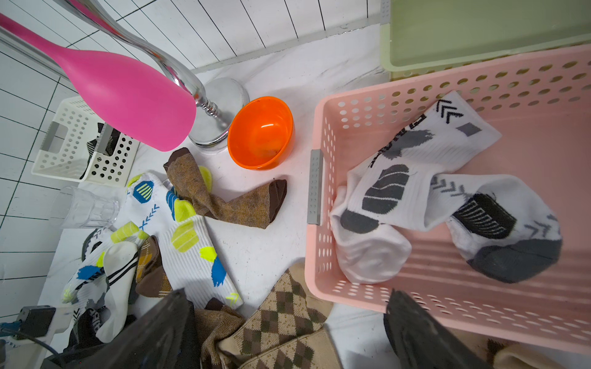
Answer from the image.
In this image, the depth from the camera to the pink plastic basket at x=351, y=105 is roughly 25 centimeters.
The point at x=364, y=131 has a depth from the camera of 30 centimeters.
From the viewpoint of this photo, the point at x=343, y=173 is 30 centimeters away.
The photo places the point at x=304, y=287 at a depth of 28 centimeters.
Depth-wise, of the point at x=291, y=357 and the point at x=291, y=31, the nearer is the point at x=291, y=357.
